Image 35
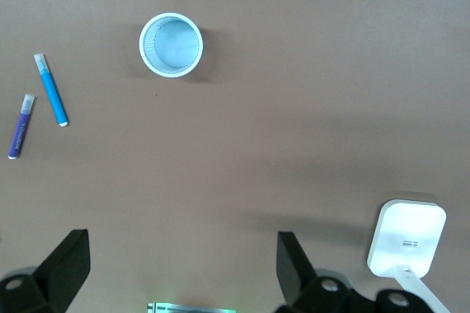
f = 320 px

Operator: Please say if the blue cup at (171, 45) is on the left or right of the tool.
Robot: left
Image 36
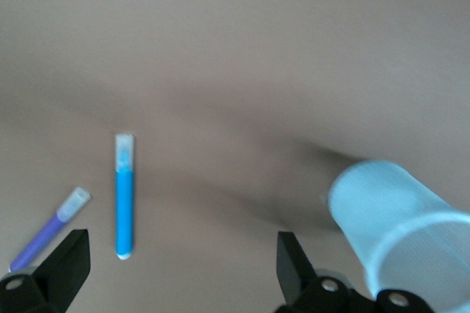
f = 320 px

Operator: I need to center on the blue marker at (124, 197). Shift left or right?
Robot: left
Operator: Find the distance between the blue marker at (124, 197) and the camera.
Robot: 12.2 inches
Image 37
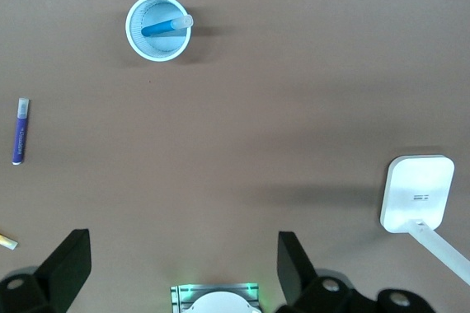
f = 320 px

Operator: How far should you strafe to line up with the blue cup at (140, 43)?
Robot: left by 3.5 inches
